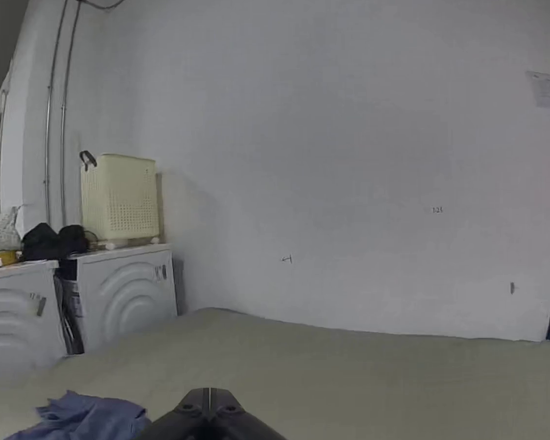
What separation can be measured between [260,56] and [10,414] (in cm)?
168.9

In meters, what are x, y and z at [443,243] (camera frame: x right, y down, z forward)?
(0.656, 0.062, 0.967)

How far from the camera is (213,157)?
4.617 ft

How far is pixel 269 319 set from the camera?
117.5 cm

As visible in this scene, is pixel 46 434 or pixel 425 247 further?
pixel 425 247

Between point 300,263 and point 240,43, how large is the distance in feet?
3.841

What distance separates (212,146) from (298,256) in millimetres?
716

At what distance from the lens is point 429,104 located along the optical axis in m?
0.986

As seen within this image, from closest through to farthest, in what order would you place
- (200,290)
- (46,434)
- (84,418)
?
(46,434) < (84,418) < (200,290)

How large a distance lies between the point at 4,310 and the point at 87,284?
35.3 cm

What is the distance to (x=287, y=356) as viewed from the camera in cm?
79.2

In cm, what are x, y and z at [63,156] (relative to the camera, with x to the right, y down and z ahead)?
(-144.8, -52.8, 156.7)

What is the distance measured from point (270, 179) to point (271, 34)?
2.531 feet

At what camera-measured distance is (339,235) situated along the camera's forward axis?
1141mm

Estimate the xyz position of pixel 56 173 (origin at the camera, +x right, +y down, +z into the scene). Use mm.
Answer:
(-1467, -396, 1505)

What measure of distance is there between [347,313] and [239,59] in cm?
132.6

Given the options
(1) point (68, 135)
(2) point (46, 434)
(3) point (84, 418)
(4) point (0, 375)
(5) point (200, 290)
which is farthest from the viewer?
(1) point (68, 135)

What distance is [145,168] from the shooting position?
1.417 meters

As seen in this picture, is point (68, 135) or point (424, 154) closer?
point (424, 154)

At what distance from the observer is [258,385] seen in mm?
611

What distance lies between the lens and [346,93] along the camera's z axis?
112.6cm

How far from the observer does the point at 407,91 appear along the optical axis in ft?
3.343

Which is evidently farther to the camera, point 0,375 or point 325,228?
point 325,228
